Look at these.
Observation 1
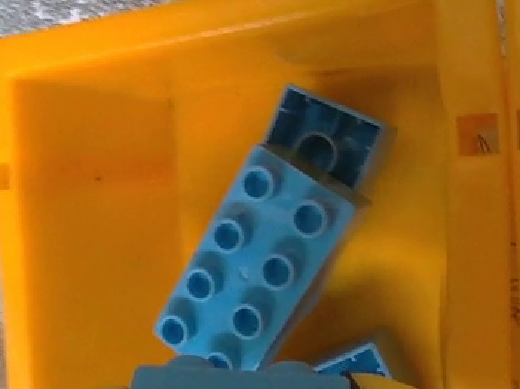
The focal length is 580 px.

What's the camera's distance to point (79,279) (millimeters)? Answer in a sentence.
It's roughly 161 millimeters from the lens.
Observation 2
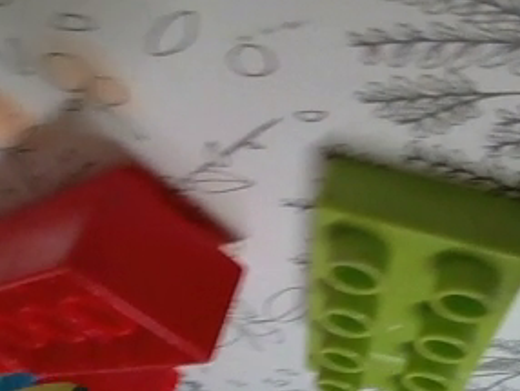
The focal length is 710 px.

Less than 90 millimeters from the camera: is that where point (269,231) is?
no
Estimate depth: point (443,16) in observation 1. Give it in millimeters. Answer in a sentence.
Point (443,16) in observation 1 sits about 102 millimeters away.
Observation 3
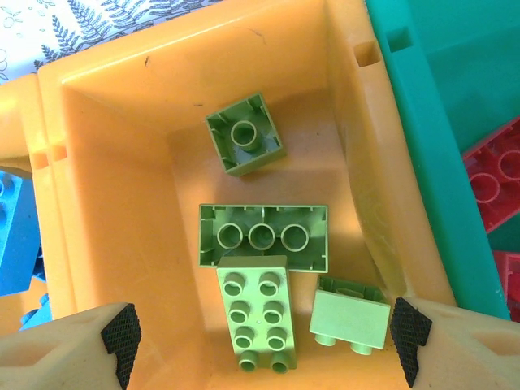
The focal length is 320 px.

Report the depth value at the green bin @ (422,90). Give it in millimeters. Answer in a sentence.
Its depth is about 100 millimeters.
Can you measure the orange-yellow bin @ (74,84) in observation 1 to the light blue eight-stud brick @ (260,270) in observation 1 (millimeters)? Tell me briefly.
Looks like 70 millimeters.
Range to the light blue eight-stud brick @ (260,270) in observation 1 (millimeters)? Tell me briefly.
150 millimeters, roughly.
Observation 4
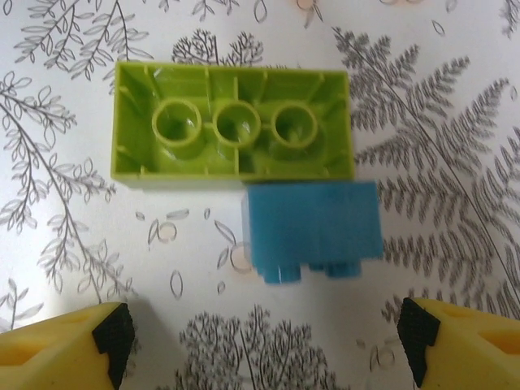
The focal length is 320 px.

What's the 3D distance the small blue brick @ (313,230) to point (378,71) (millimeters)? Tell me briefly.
Around 76 millimeters.
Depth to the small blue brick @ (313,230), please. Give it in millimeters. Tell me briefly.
About 75 millimeters.
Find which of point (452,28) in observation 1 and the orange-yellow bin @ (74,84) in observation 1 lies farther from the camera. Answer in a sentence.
That would be the orange-yellow bin @ (74,84) in observation 1.
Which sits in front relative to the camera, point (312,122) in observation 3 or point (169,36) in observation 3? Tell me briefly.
Going with point (169,36) in observation 3.
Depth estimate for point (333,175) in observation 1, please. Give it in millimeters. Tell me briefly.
Somewhere near 168 millimeters.
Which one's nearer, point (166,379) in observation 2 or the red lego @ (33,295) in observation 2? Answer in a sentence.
The red lego @ (33,295) in observation 2 is closest.
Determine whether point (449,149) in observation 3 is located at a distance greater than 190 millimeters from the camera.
no
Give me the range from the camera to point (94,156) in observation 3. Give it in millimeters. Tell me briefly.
137 millimeters or so.
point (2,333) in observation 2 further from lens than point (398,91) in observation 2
yes
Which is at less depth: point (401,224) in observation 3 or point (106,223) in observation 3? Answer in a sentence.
The nearer one is point (401,224) in observation 3.
